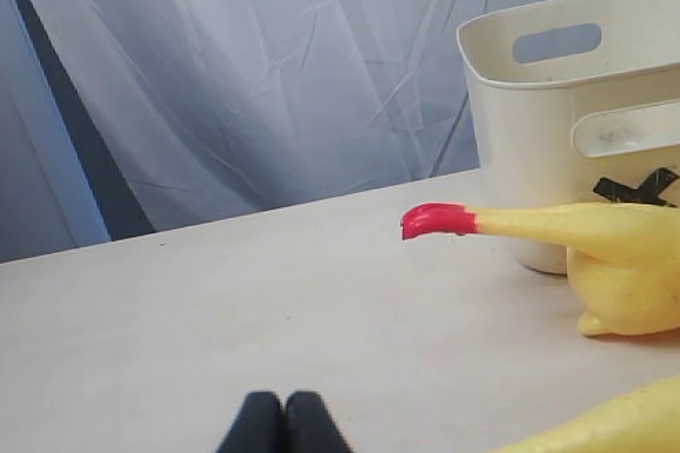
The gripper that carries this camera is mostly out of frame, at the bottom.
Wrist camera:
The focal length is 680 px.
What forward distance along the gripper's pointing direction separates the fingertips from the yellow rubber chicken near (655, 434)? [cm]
11.4 centimetres.

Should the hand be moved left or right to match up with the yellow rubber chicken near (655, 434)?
Right.

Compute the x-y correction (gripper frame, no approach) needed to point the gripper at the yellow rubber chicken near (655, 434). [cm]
Right 13.8 centimetres, down 7.8 centimetres.

